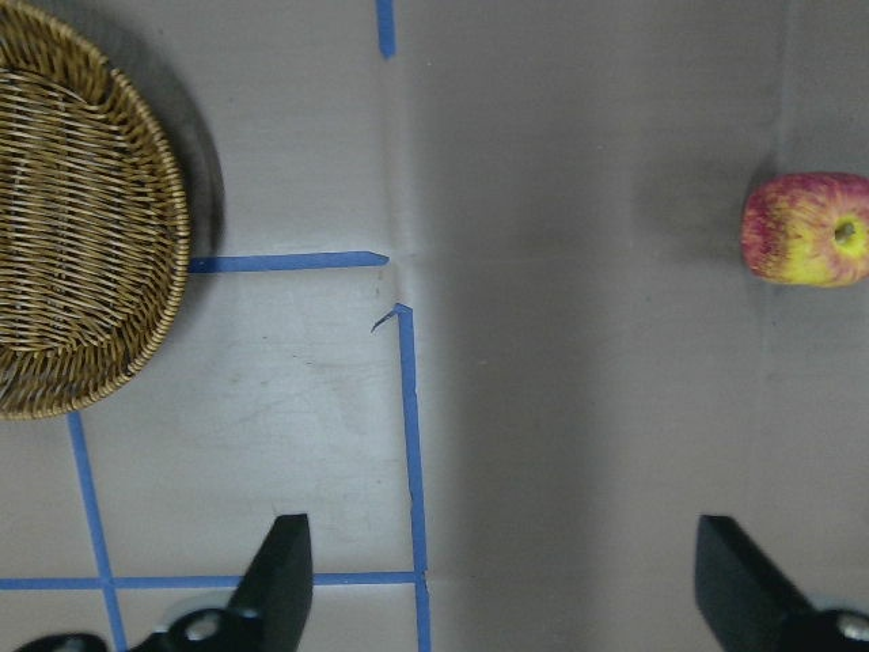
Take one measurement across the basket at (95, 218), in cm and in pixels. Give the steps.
True size ≈ 20.3 cm
Edge pixels: (95, 46), (95, 401)
Apparent size = 401 − 46 = 355 px
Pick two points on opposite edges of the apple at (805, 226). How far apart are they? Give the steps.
True size ≈ 6.2 cm
Edge pixels: (805, 173), (805, 284)
Apparent size = 284 − 173 = 111 px
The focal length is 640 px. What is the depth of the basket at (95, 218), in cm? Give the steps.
Distance from the camera = focal length × true size / apparent size = 640 × 20.3 / 355 = 36.6 cm
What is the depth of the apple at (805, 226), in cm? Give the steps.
Distance from the camera = focal length × true size / apparent size = 640 × 6.2 / 111 = 35.7 cm
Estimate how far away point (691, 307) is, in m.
0.41
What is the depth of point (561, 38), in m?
0.37
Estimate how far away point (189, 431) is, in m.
0.44
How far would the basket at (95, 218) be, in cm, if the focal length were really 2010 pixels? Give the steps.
Distance from the camera = focal length × true size / apparent size = 2010 × 20.3 / 355 = 114.9 cm
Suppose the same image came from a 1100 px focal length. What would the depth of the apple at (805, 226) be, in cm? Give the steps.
Distance from the camera = focal length × true size / apparent size = 1100 × 6.2 / 111 = 61.4 cm
